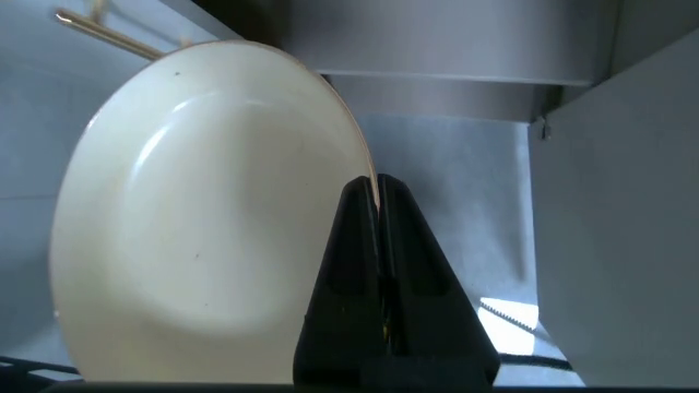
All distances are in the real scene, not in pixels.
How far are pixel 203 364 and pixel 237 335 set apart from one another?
0.018 meters

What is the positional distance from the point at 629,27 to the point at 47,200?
0.887m

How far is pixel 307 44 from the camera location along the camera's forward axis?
1.587 feet

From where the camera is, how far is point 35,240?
2.056 ft

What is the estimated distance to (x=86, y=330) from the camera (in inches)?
5.81

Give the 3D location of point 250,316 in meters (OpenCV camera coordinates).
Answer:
(-0.046, 0.057, 0.168)

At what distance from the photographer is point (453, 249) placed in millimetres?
819

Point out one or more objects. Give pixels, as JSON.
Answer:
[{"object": "open door", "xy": [623, 207]}, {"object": "plate", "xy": [208, 207]}]

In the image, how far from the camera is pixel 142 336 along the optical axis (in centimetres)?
15.7

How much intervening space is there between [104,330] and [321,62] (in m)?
0.411

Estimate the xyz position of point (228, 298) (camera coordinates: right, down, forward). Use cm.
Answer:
(-5.7, 5.0, 17.1)

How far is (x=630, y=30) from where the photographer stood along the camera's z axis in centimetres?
34.9

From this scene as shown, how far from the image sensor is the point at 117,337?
15.1 cm

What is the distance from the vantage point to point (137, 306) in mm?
163
